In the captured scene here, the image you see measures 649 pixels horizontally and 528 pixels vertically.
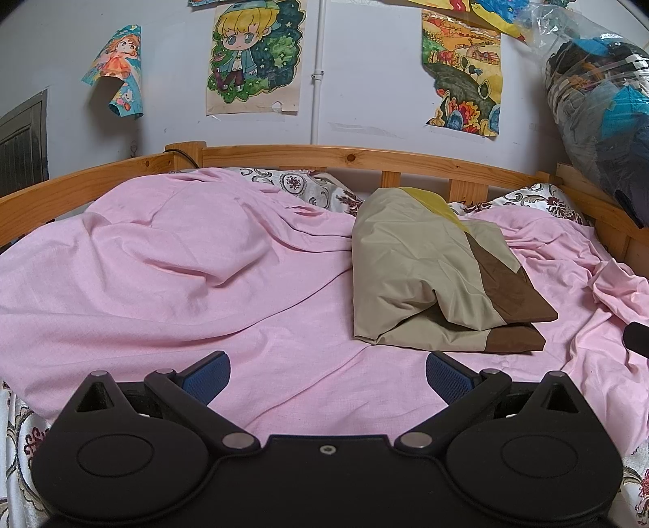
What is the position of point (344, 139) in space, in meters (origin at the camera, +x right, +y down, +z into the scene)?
(0.038, -0.361, 0.723)

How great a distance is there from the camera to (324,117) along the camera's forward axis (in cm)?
69.8

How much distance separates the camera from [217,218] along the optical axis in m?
0.393

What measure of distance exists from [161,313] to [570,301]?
0.588 m

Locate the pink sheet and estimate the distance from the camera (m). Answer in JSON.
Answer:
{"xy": [183, 264], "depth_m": 0.308}

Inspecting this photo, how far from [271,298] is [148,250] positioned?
16.4 centimetres

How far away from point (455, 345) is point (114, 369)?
0.338m

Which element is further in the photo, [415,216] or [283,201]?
[283,201]

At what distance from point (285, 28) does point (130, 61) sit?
16.45 inches

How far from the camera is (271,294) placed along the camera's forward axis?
1.271 ft

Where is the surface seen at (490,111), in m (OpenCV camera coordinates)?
(0.453, -0.475, 0.673)

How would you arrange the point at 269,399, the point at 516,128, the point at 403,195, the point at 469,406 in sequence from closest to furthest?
1. the point at 469,406
2. the point at 269,399
3. the point at 403,195
4. the point at 516,128

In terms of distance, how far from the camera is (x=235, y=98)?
66.1 cm

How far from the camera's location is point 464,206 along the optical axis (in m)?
0.702

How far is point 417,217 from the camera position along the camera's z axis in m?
0.446

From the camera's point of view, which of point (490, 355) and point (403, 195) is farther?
point (403, 195)

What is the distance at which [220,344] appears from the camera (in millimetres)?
275

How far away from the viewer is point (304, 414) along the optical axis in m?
0.240
